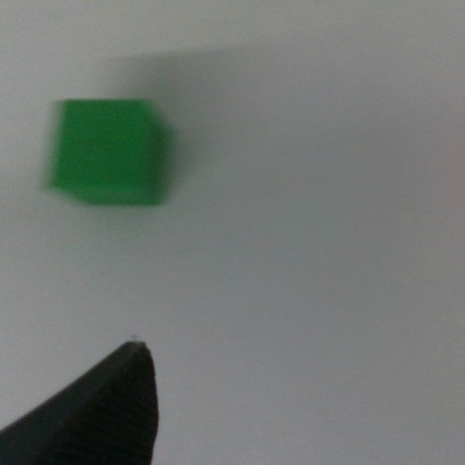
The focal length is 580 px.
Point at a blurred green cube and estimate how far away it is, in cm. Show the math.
Pixel: (109, 154)
Edge pixels: (53, 149), (168, 154)
Size in pixels = √((168 − 53)² + (154 − 149)²) = 115 px
Physical size ≈ 6.9 cm
Depth = focal length × physical size ÷ size in pixels = 580 × 6.9 ÷ 115 = 34.8 cm
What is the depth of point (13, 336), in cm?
35.7
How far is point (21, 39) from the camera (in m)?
0.38
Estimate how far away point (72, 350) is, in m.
0.35
